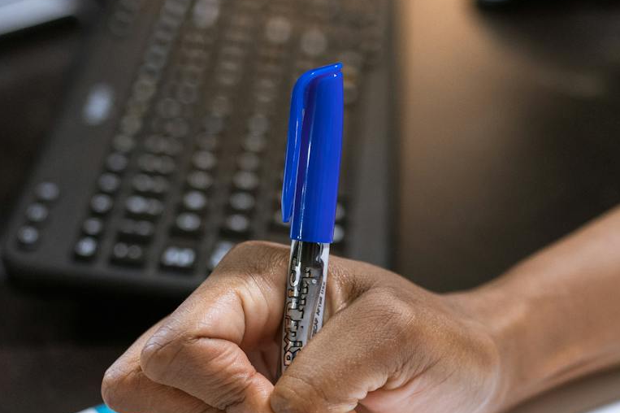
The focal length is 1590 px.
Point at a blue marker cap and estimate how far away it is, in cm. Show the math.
Pixel: (314, 154)
Opposite edges: (305, 240), (324, 65)
Span in pixels = sqrt((324 - 305)^2 + (240 - 65)^2) = 176 px
Actual span ≈ 4.8 cm
Depth = focal length * actual span / span in pixels = 1590 * 4.8 / 176 = 43.4 cm
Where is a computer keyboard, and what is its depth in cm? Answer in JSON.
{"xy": [205, 119], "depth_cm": 65.2}
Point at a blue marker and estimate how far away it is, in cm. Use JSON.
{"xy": [305, 238], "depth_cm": 44.6}
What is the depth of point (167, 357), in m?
0.45
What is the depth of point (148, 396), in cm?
46.7
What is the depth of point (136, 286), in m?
0.56
